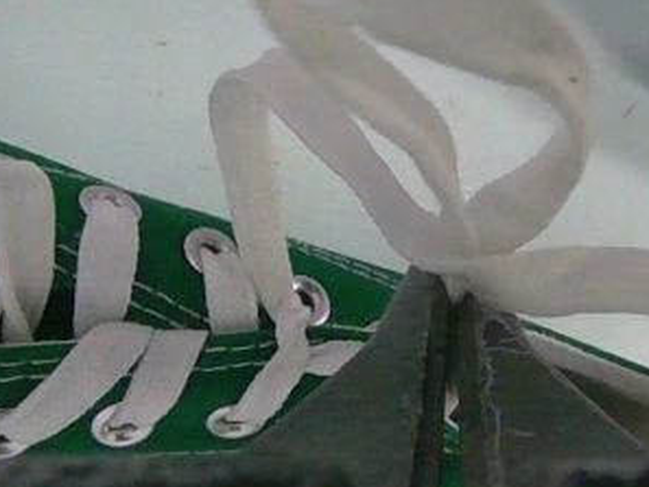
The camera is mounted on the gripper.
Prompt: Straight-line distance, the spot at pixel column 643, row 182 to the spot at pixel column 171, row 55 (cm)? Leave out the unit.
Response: 19.1

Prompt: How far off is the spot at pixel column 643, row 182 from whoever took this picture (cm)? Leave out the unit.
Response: 34.4

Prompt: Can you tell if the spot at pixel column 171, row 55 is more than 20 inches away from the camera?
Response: No.

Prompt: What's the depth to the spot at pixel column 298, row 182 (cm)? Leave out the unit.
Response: 25.1

